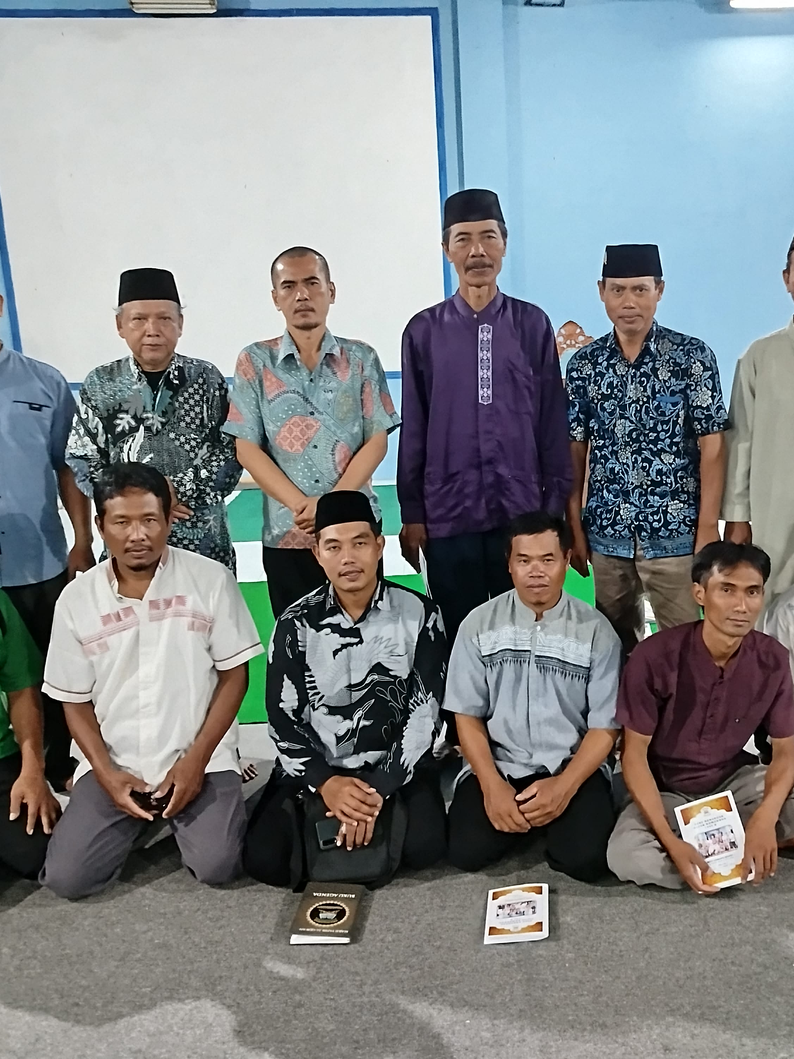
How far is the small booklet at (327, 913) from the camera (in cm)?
240.7
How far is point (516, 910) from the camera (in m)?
2.378
